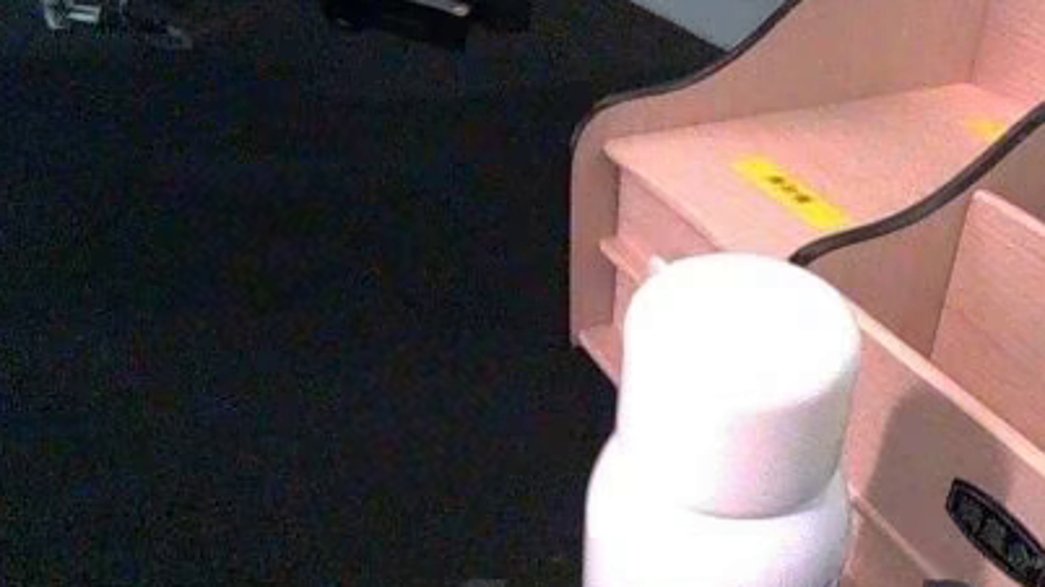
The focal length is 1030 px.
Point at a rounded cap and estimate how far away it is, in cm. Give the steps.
Pixel: (739, 341)
Opposite edges: (727, 515), (748, 256)
Size in pixels = √((748 - 727)² + (515 - 256)²) = 260 px
True size ≈ 3.9 cm
Depth = focal length × true size / size in pixels = 1030 × 3.9 / 260 = 15.4 cm
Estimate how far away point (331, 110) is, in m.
0.55
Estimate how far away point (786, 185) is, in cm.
33.0
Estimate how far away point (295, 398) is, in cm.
34.8
